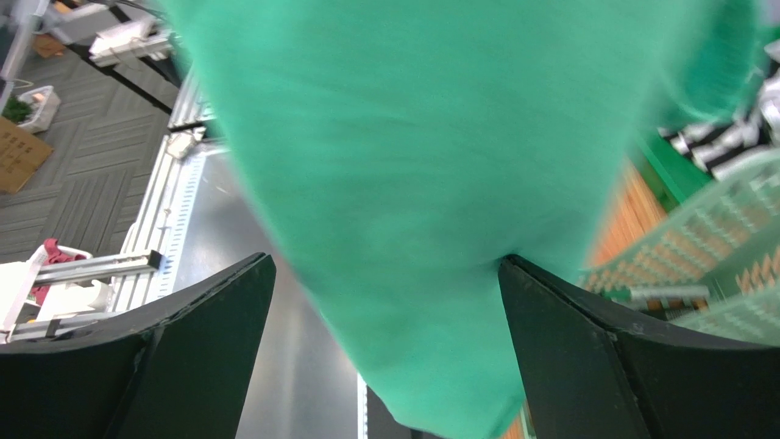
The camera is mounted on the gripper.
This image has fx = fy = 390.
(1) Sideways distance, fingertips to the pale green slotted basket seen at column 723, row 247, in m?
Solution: Right: 0.330 metres.
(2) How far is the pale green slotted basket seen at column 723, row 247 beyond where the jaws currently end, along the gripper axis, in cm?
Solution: Approx. 13.7 centimetres.
